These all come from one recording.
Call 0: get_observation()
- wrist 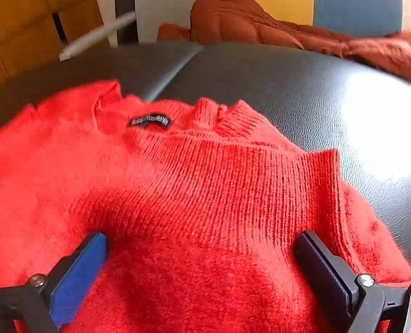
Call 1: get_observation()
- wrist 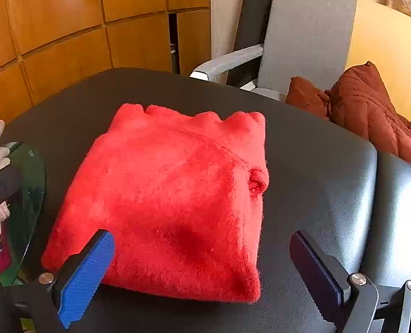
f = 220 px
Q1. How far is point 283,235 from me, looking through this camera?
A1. 9.3 inches

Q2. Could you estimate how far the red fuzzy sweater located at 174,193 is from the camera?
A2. 8.4 inches

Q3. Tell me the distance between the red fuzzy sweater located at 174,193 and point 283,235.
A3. 5.2 inches

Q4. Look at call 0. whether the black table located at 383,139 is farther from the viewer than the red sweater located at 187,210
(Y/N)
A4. Y

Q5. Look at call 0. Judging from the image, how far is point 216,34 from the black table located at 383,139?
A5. 18.3 inches

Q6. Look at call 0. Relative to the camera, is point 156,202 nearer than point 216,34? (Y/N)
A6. Y

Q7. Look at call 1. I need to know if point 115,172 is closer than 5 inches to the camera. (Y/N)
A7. N

